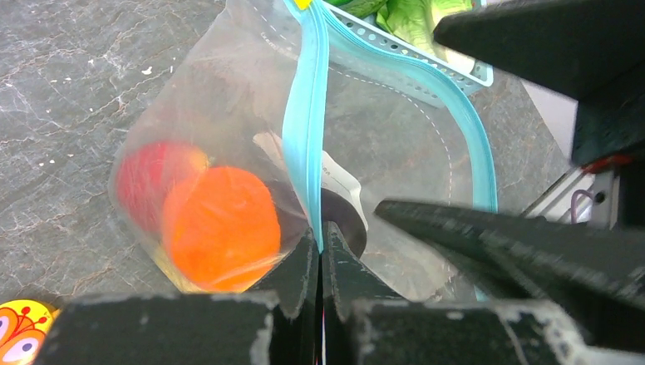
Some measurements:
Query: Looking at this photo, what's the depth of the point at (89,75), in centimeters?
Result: Approx. 32.5 cm.
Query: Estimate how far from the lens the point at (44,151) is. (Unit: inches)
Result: Approx. 11.5 in.
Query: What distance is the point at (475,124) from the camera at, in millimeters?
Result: Approx. 202 mm.
